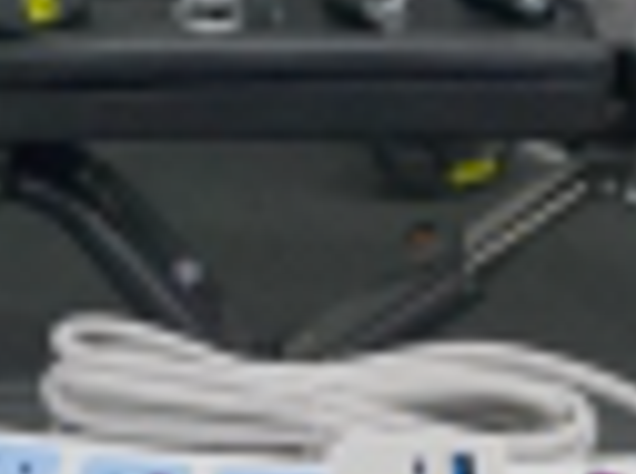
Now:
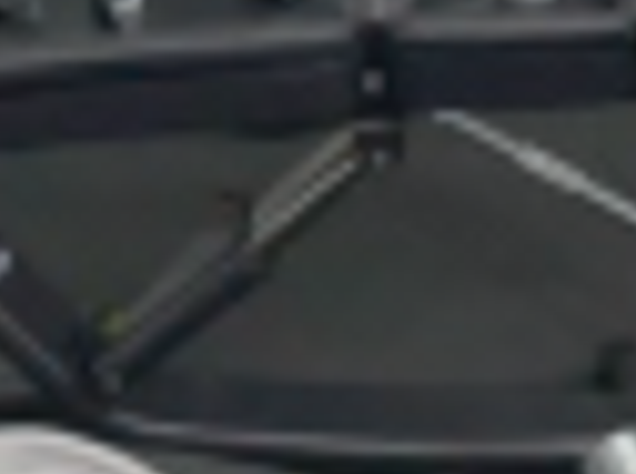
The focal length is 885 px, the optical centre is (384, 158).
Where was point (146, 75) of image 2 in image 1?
[409, 74]
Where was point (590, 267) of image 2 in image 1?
out of view
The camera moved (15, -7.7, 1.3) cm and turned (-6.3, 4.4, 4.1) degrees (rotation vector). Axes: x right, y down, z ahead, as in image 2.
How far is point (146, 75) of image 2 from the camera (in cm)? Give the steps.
Same point in image 1: (409, 74)
Lens distortion: too large to triangulate
Depth by eye ≈ 67.4 cm
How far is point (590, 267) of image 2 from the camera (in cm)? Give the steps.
Same point in image 1: out of view, so can't triangulate
Depth by eye ≈ 148.9 cm
